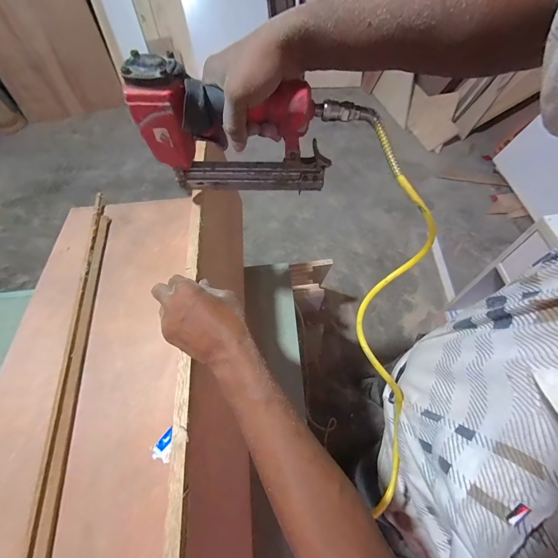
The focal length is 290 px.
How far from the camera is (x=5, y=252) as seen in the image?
2.049 metres

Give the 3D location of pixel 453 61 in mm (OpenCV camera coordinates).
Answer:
(167, -208, 279)

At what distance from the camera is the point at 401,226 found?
1.814 metres

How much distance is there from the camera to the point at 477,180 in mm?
1917

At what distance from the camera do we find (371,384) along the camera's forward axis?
1323 mm

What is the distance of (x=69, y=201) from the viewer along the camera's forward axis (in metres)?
2.226

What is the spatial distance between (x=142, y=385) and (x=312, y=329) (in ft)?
1.935

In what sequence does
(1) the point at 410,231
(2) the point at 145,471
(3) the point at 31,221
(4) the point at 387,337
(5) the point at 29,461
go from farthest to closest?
(3) the point at 31,221, (1) the point at 410,231, (4) the point at 387,337, (5) the point at 29,461, (2) the point at 145,471

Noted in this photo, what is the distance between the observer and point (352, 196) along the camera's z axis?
6.434ft

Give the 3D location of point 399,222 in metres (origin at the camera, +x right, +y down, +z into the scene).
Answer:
(0.754, -0.352, 1.820)

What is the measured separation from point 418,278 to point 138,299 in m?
1.419

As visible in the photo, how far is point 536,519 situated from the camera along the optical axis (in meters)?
0.173

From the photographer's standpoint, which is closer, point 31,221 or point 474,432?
point 474,432

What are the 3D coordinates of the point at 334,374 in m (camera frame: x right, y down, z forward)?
(0.264, 0.456, 1.396)

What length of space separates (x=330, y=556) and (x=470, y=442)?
0.146m

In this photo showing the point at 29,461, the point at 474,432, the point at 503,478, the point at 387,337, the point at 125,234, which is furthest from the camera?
the point at 387,337

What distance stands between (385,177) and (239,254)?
164.2cm

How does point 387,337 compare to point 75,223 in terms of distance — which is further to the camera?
point 387,337

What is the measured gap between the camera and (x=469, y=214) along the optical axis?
179.9 centimetres

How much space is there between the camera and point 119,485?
49.0cm

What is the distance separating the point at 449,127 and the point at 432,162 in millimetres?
318

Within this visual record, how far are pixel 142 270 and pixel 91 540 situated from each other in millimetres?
493
